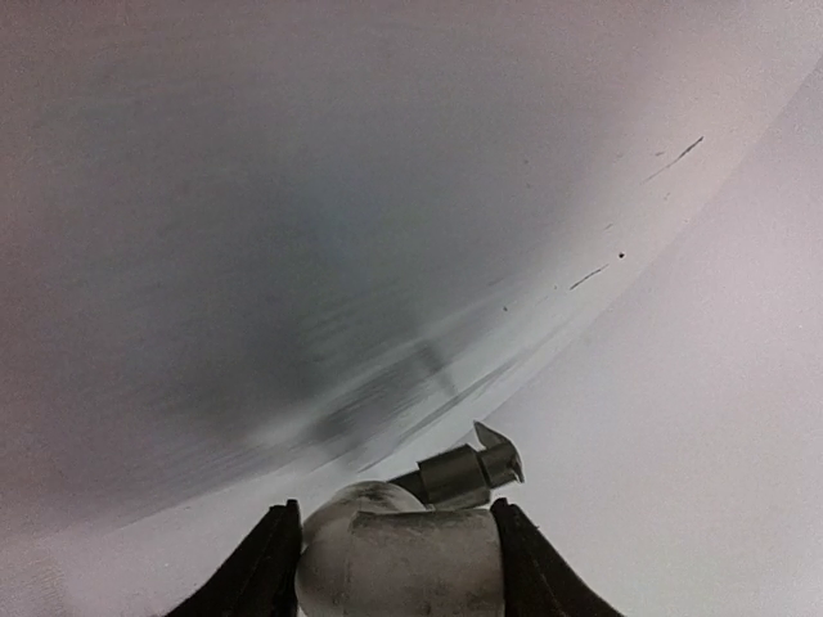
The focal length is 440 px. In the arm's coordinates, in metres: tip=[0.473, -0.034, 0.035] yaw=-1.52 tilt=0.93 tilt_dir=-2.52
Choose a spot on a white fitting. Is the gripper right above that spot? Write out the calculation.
White fitting: at (399, 563)
Going straight down, the gripper lands at: (322, 411)
Gap right in the picture ≈ -0.004 m
Gap up in the picture ≈ 0.021 m (as if seen from straight overhead; perspective puts the point's pixel below the landing spot)
Picture right, in the arm's axes = (cos(yaw), sin(yaw)) = (cos(-1.52), sin(-1.52)) = (0.051, -0.999)
Picture up, in the arm's axes = (-sin(yaw), cos(yaw)) = (0.999, 0.051)
Move = gap right × picture right + gap up × picture up = -0.004 × (0.051, -0.999) + 0.021 × (0.999, 0.051) = (0.021, 0.005) m
Goal = tip + move = (0.473, -0.034) + (0.021, 0.005) = (0.494, -0.029) m
Distance to move = √(0.021² + 0.005²) = 0.022 m
Lined up (within 0.02 m)? 0.022 ≥ 0.02, so no
